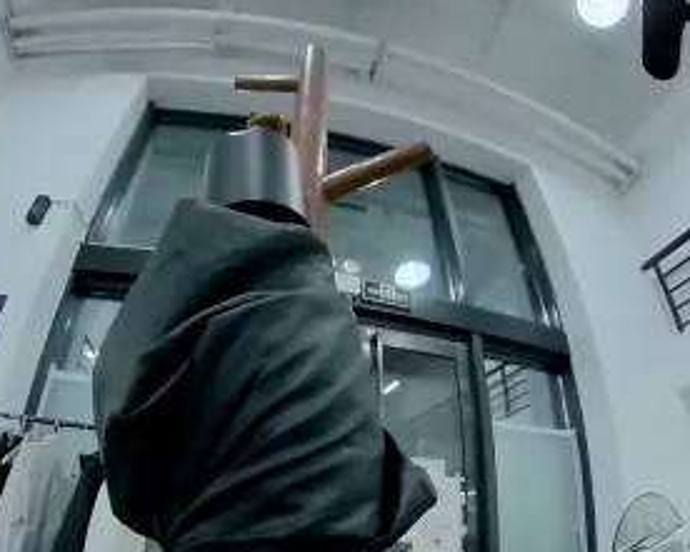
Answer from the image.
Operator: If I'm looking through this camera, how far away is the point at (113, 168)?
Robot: Maybe 244.8 centimetres.
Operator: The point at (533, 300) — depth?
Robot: The depth is 322.1 centimetres.
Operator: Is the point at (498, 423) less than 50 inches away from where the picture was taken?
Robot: No.
